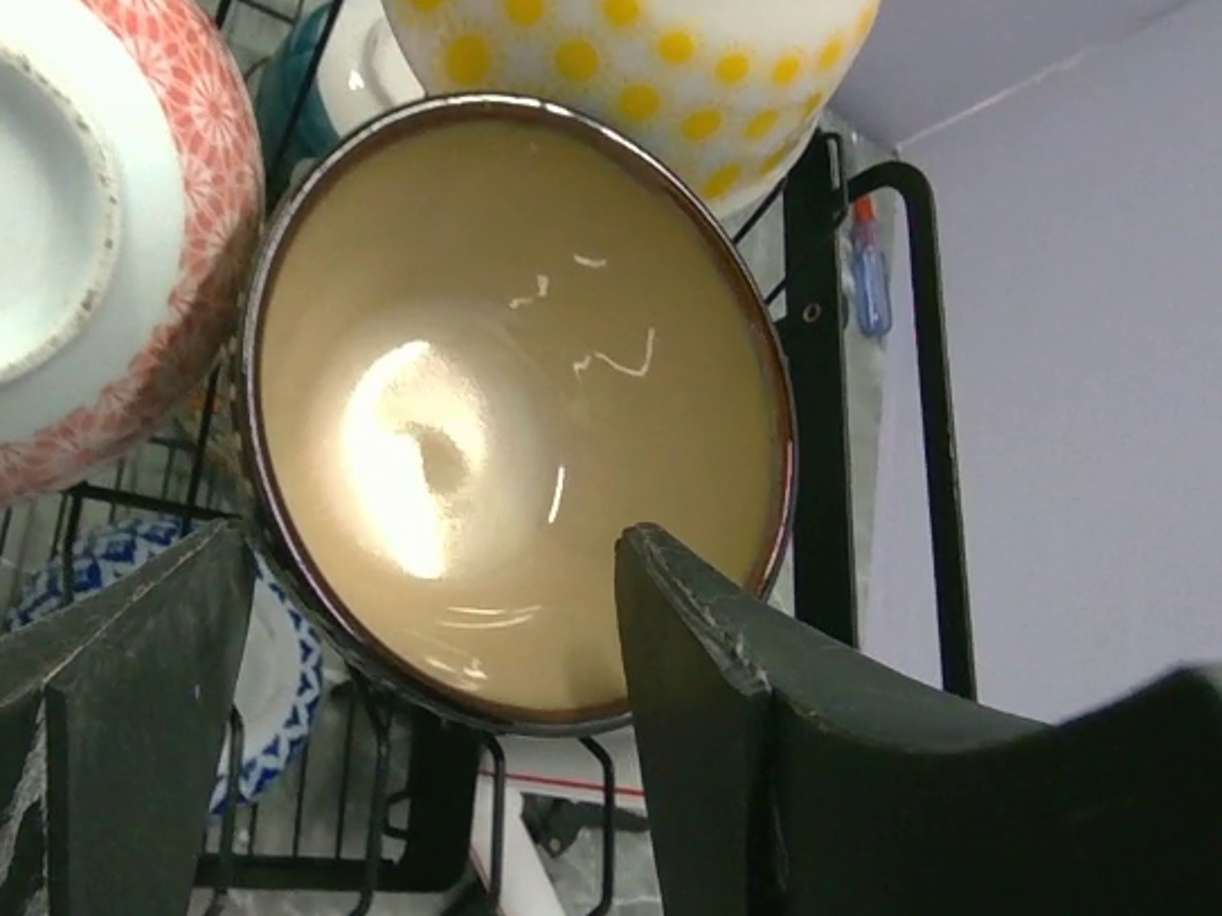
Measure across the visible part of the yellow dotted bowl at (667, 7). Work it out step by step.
True span: about 9.2 cm
Edges: (406, 52), (856, 52)
Span in pixels = 856 - 406 = 450 px
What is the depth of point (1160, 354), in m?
0.526
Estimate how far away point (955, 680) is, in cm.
19.8
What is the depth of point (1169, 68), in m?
0.601
